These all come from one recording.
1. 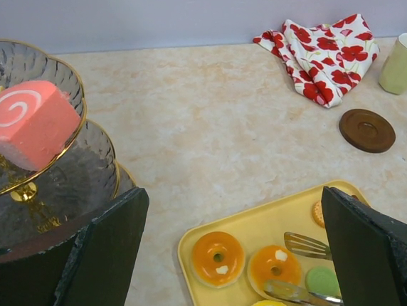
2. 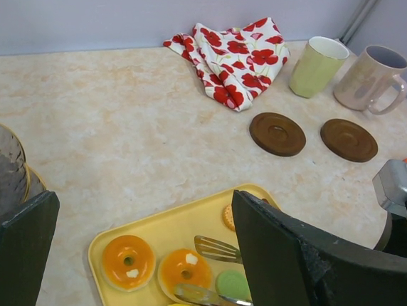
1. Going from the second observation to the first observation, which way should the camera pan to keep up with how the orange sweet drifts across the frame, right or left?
Right
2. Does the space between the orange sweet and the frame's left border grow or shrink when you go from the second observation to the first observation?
Grow
